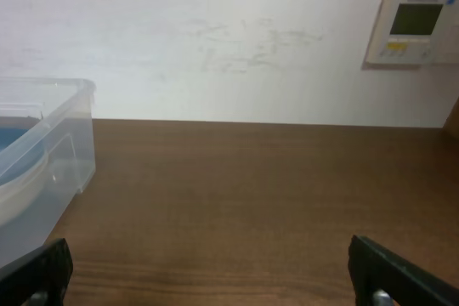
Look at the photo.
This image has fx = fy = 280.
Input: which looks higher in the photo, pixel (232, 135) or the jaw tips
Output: Pixel (232, 135).
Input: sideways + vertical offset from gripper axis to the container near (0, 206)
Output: 170 mm to the left; 65 mm down.
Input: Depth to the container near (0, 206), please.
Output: 228 mm.
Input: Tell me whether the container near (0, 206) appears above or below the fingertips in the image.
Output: Above.
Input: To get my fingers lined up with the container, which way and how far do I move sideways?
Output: 170 mm to the left.
